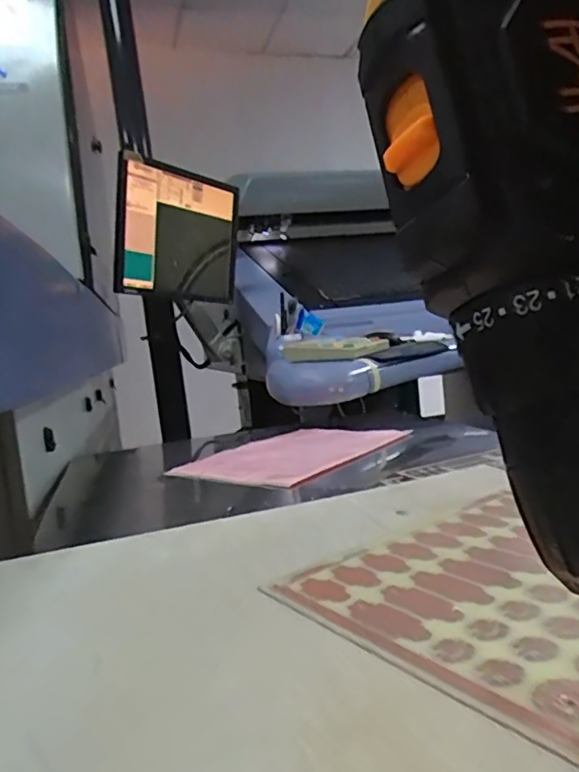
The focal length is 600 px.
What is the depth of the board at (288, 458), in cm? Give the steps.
Edge pixels: (166, 475), (410, 431)
Physical span ≈ 35.8 cm
Span in pixels = sqrt((410 - 166)^2 + (475 - 431)^2) = 248 px
Depth = focal length * physical span / span in pixels = 600 * 35.8 / 248 = 86.6 cm
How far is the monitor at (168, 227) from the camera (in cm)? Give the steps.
Edge pixels: (174, 166), (174, 299)
Physical span ≈ 33.5 cm
Span in pixels = 299 - 166 = 133 px
Depth = focal length * physical span / span in pixels = 600 * 33.5 / 133 = 151.1 cm
